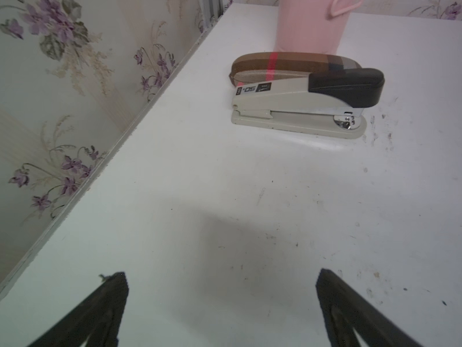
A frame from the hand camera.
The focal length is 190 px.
**I'm trying to aim at the pink pen cup at (312, 20) — tell me the sideways and up/down shift. (Unit: cm) A rough figure will do. Write numbers in words.**
right ten centimetres / up thirteen centimetres

**Along the gripper's pointing direction, how far is the fingertip plane from the pink pen cup at (312, 20), in cm? A rough figure will do. Write numbers in words.**
twenty-two centimetres

